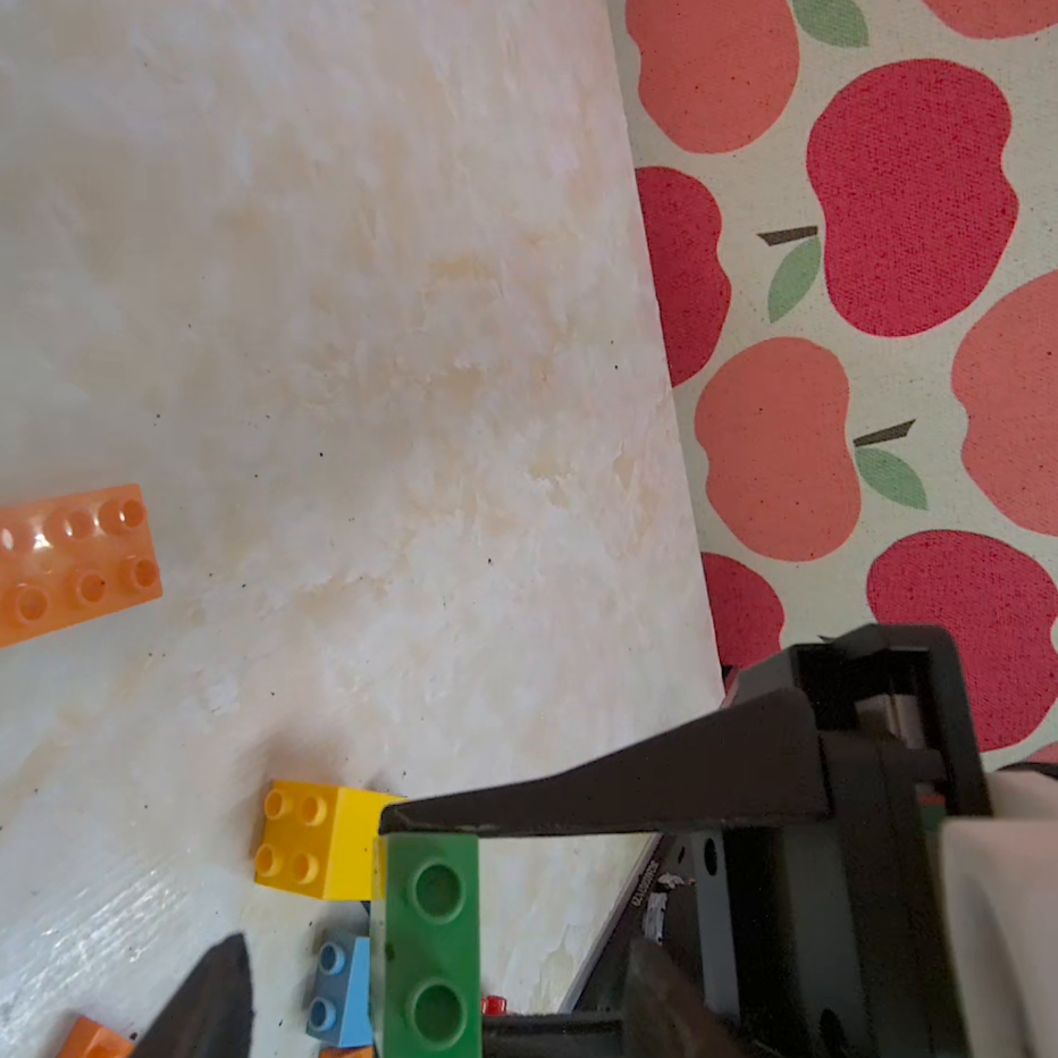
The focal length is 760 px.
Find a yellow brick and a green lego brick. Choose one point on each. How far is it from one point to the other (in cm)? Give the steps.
Yellow brick: at (312, 855), depth: about 24.0 cm
Green lego brick: at (426, 912), depth: about 12.3 cm
Difference across the image: about 5.2 cm
Depth difference = 24.0 - 12.3 = 11.7 cm
Straight-line distance = sqrt(difference across the image^2 + depth difference^2) = sqrt(5.2^2 + 11.7^2) = 12.8 cm
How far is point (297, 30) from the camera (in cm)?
30.8
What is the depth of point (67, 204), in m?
0.22
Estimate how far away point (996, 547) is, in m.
0.61
